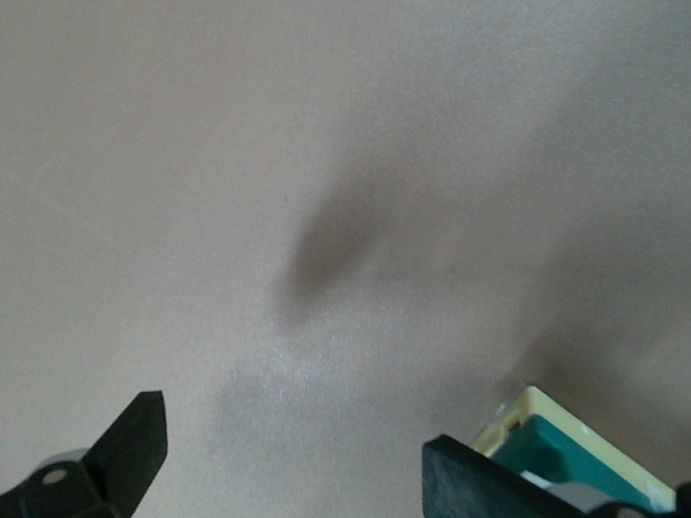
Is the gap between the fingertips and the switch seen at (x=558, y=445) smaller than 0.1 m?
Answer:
Yep
